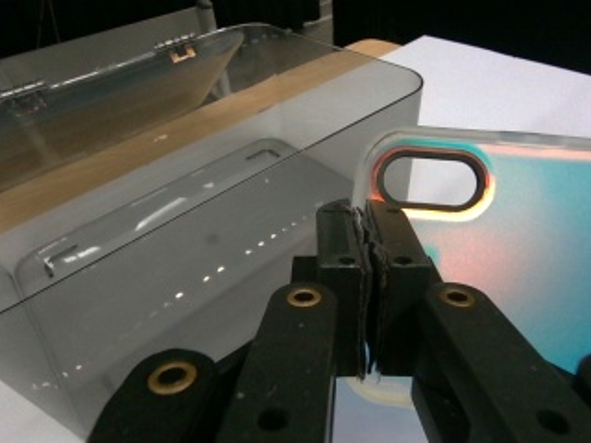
What is the depth value of pixel x=272, y=290? Give it in meters. Roughly is fine. Leave out the unit.
0.21
From the camera, how far is pixel x=63, y=71? Give it in meters. Roughly is fine. Leave out the unit.
1.46
Pixel x=368, y=312 further away than pixel x=279, y=246? Answer yes or no.
no
Based on this photo, what's the distance between pixel x=279, y=246 and pixel x=272, y=290? Give it in meters. Roughly is fine. Leave out the unit.
0.03
Report the depth value at pixel x=442, y=63. Give it in meters. Roughly is fine. Leave out the unit.
0.46
Say how much deeper pixel x=442, y=56 sits than pixel x=396, y=82. Give it in meters. Roughly is fine. Leave out the unit.
0.25
